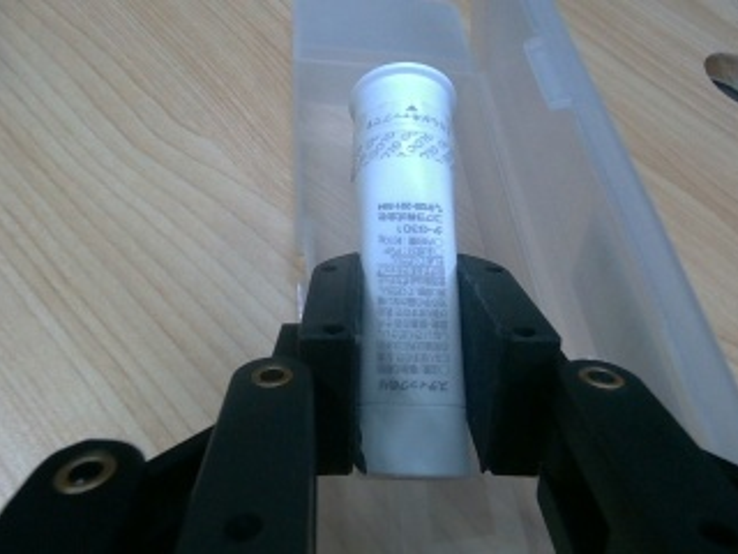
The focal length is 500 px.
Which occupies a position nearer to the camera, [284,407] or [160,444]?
[284,407]

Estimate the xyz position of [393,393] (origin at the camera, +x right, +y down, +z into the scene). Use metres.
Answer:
(0.004, 0.021, 0.089)

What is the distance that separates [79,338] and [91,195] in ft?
0.17

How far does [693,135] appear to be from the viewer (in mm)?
243

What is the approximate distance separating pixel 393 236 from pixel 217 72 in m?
0.14

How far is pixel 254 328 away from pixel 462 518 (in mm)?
78

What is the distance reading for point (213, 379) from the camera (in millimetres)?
139

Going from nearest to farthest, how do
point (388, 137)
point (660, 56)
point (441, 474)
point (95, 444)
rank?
point (95, 444), point (441, 474), point (388, 137), point (660, 56)

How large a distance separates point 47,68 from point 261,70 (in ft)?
0.27

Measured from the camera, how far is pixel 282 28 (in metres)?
0.23

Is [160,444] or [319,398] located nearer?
[319,398]

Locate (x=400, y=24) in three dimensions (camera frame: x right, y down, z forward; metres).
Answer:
(0.012, -0.102, 0.201)

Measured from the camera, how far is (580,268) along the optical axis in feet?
0.39

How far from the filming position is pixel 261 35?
0.725ft

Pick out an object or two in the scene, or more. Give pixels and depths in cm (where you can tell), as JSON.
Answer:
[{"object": "white tube", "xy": [404, 218], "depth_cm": 10.2}, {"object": "clear plastic case", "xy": [513, 174]}]

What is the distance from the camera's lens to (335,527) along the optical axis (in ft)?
0.41

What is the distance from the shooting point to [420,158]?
0.11 m

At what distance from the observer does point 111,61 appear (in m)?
0.20
